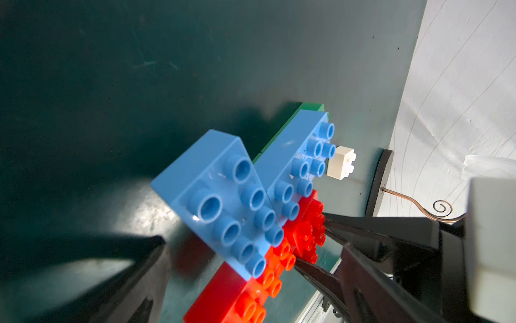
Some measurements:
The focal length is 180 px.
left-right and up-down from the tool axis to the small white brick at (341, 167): 10.5 cm right / 2.2 cm down
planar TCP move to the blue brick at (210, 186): 1.7 cm left / 4.9 cm up
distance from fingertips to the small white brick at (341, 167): 16.8 cm
